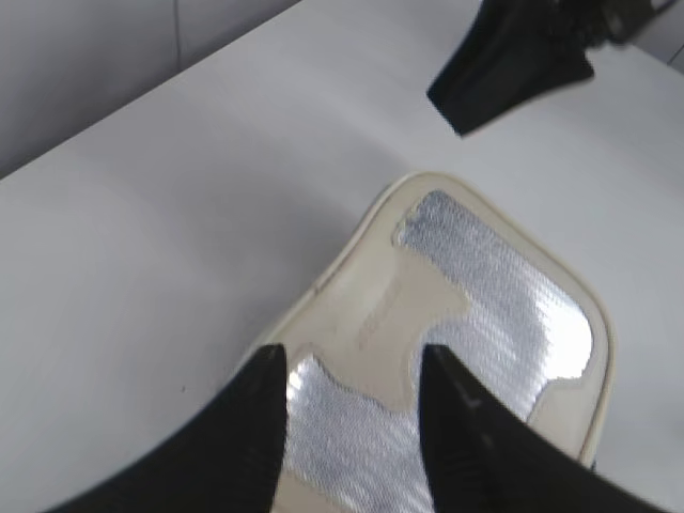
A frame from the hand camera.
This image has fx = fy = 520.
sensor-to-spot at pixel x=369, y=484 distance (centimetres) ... 21.8
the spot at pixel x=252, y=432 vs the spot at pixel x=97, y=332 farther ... spot at pixel x=97, y=332
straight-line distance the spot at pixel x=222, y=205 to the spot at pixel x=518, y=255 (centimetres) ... 24.0
